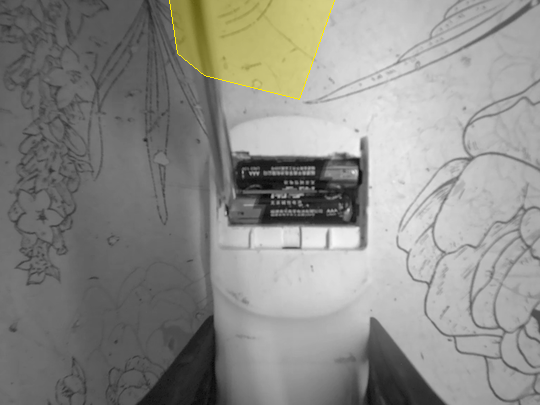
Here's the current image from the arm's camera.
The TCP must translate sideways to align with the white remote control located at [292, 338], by 0.1 cm right.
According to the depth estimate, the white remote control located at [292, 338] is 7.7 cm from the camera.
